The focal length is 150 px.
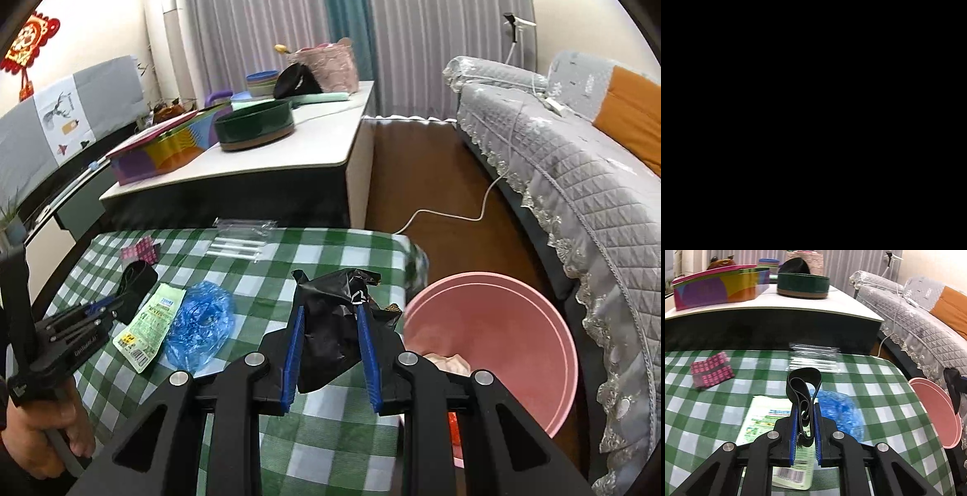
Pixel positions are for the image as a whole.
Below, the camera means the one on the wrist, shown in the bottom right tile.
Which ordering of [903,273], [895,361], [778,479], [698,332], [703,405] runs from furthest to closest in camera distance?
1. [903,273]
2. [895,361]
3. [698,332]
4. [703,405]
5. [778,479]

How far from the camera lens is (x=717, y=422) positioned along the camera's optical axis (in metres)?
0.160

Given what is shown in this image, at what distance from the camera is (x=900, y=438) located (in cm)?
18.4

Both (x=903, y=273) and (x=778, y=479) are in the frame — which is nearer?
(x=778, y=479)

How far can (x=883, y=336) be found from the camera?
104.4 centimetres

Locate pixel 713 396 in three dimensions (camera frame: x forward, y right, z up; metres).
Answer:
(0.188, -0.163, -0.039)

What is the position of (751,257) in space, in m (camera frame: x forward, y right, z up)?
(1.392, -0.863, 1.591)

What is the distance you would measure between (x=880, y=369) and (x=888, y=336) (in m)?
0.814

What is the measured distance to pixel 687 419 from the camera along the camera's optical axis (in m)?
0.144

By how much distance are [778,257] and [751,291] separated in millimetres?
1882

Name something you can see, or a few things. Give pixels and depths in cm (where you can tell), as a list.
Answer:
- white table (768,308): 24.2 cm
- clear plastic sleeve (814,358)
- pink patterned wrapper (712,370): 20.8 cm
- green-and-white packet (764,424): 17.2 cm
- folded black elastic band (804,387)
- checked table (676,417)

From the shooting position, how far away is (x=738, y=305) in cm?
23.2

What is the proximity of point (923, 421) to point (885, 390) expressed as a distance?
4.16 inches

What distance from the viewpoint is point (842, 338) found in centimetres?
30.3

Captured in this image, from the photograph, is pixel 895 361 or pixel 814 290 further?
pixel 895 361

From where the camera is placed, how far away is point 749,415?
18.1 centimetres

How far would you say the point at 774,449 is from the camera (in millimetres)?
64

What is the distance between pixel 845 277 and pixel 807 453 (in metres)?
2.287
